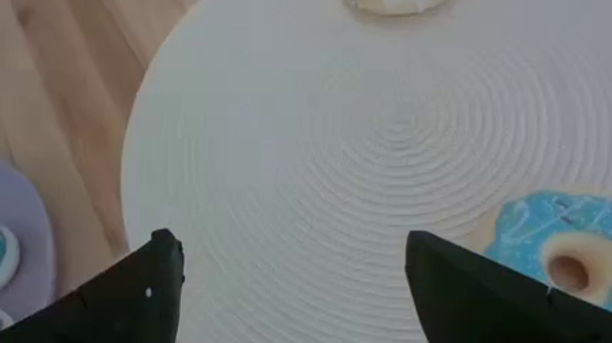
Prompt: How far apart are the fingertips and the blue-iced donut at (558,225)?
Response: It measures 0.156 metres.

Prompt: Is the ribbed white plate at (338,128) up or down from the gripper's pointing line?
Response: It's down.

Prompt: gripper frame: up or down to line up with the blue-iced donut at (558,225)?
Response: It's down in the gripper's frame.

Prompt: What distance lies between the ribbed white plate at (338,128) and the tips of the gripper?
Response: Distance is 0.187 metres.

